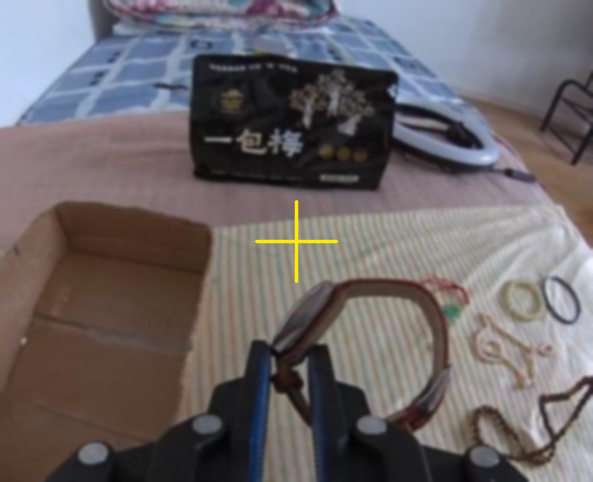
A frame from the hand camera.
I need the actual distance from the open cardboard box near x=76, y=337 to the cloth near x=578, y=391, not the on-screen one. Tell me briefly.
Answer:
Looks like 19.5 inches.
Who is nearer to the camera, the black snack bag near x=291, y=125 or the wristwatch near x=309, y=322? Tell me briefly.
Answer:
The wristwatch is nearer the lens.
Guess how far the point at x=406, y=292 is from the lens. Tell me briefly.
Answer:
I'd say 5.2 inches.
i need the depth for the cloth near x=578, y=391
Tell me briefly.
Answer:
It's 11.2 inches away.
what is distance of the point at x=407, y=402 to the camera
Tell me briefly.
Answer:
It's about 10.7 inches away.
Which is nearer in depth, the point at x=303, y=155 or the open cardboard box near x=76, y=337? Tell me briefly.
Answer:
The open cardboard box near x=76, y=337 is closer to the camera.
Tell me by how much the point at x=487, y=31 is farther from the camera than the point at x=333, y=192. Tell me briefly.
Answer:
Depth difference is 41.1 inches.
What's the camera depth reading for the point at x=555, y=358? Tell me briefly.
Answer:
The camera is 12.3 inches from the point at x=555, y=358.
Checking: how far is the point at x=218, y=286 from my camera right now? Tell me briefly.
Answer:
Approximately 13.0 inches.
